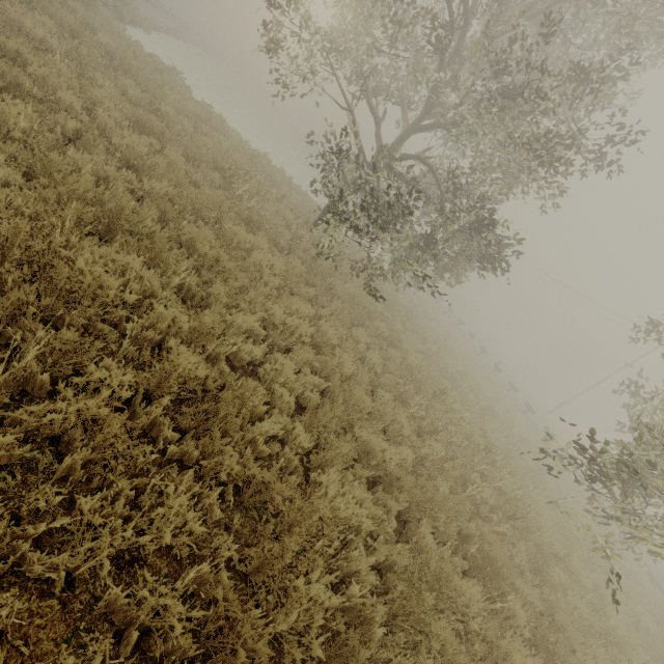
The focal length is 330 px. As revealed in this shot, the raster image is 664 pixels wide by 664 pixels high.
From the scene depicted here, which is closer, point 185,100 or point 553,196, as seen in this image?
point 553,196

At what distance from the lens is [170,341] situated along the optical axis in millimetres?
3594

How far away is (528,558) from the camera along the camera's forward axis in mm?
7418

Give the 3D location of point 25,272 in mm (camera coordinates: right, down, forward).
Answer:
(-2763, -538, 2992)

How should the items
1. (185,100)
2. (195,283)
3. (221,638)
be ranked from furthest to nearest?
(185,100), (195,283), (221,638)

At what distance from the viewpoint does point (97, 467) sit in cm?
268

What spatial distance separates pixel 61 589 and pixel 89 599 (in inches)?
7.4

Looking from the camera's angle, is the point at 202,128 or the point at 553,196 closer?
the point at 553,196

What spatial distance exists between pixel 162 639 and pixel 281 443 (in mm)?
2490

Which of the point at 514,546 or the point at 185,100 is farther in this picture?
the point at 185,100

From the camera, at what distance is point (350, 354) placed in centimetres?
693

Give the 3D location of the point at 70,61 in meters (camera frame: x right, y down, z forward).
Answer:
(-5.71, -5.89, 7.24)

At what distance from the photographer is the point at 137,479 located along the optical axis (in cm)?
278

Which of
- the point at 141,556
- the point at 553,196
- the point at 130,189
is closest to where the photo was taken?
the point at 141,556

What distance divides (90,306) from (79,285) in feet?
1.15

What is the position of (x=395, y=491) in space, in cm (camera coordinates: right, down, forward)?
(104, 259, 540)

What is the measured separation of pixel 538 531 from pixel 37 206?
12.2m

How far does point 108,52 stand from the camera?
1017 cm

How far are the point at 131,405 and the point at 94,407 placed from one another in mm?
727

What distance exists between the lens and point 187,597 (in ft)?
8.63

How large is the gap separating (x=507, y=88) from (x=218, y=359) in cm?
902

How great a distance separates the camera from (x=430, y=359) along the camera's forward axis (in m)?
13.0
